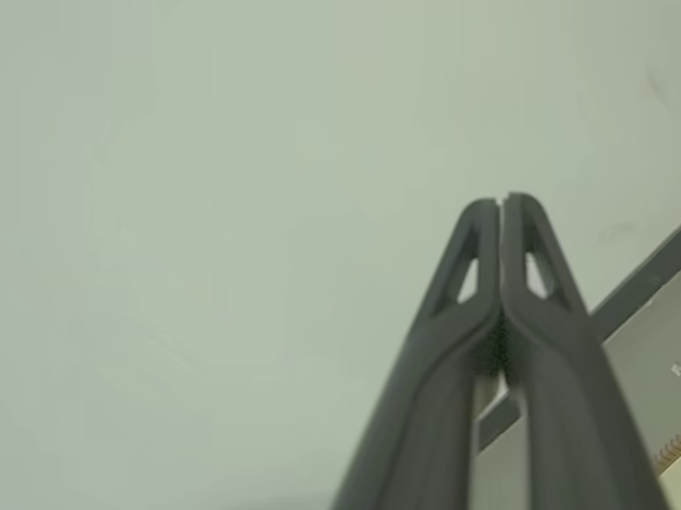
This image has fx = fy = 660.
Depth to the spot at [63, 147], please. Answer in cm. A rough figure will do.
Estimated at 68cm.
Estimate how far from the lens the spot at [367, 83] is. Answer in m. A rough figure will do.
Its depth is about 0.59m.
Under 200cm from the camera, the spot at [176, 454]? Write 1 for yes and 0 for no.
1
